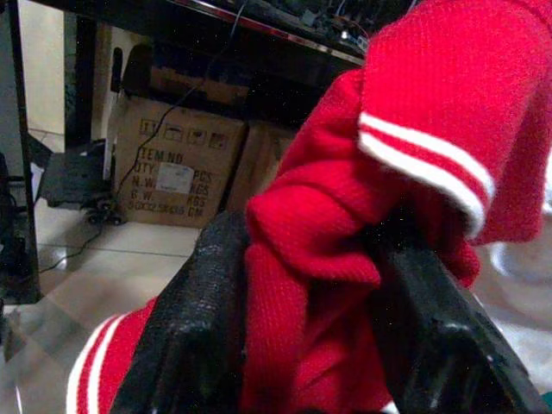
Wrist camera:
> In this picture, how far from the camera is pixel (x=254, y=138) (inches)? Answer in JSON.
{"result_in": 39.3}
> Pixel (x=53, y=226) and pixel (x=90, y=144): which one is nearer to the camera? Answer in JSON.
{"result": "pixel (x=53, y=226)"}
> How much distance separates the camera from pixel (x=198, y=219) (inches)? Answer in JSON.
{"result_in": 44.0}
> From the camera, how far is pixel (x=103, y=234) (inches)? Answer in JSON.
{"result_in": 39.5}
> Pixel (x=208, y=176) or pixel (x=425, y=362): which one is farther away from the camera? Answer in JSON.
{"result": "pixel (x=208, y=176)"}
